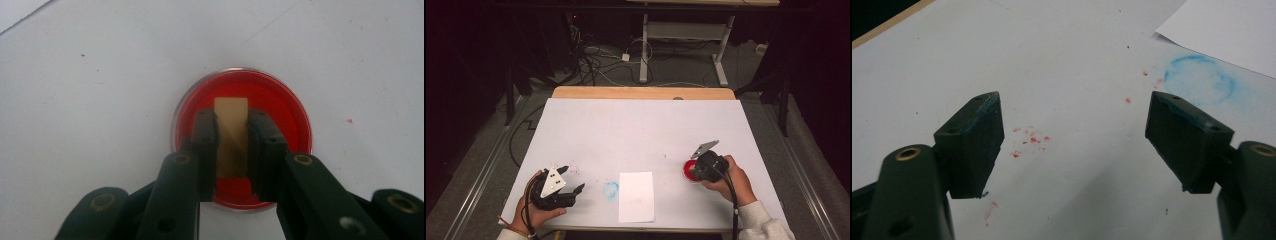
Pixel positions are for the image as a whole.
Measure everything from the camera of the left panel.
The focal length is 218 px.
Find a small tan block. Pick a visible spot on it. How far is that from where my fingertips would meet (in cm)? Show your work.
Where the fingertips would meet: at (228, 136), depth: about 11.2 cm
Small tan block: at (230, 133), depth: about 9.7 cm
Forward = object depth - fingertip depth = 9.7 - 11.2 = -1.5 cm
Right of the fingertips: about 0.0 cm
Down from the fingertips: about -0.2 cm
Total distance = sqrt(forward^2 + right^2 + down^2) = sqrt((-1.5)^2 + 0.0^2 + (-0.2)^2) = 1.5 cm
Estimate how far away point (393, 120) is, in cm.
14.7
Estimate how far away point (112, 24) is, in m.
0.13
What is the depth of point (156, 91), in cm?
12.9
